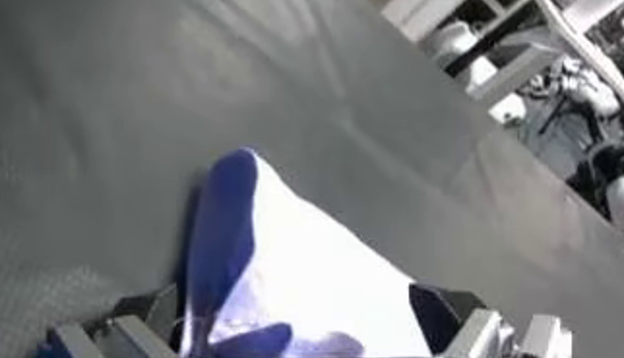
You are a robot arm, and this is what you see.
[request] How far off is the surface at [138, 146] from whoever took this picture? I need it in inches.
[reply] 10.1 inches.
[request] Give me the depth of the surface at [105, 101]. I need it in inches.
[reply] 10.1 inches.
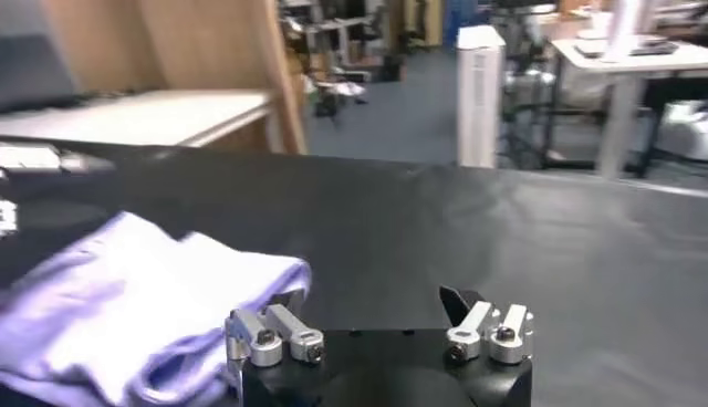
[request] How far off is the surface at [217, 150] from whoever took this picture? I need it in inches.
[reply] 29.8 inches.
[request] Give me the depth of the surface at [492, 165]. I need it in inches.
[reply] 46.9 inches.
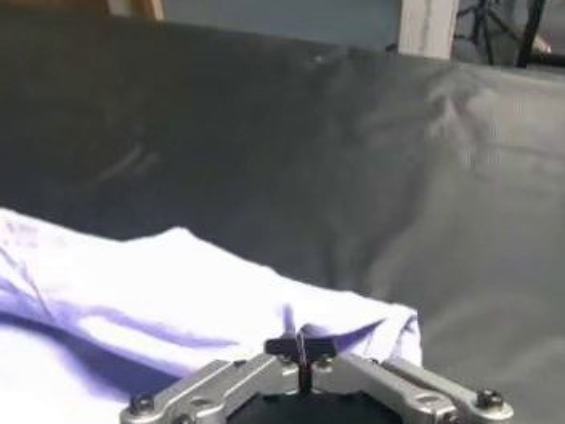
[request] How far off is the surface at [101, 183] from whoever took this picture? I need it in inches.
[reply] 15.5 inches.
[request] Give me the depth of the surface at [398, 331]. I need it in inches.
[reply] 10.7 inches.
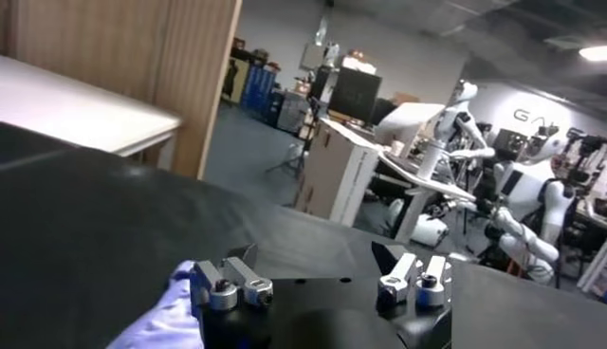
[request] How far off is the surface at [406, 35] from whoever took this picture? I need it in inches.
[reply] 238.4 inches.
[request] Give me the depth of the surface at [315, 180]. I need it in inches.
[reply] 64.4 inches.
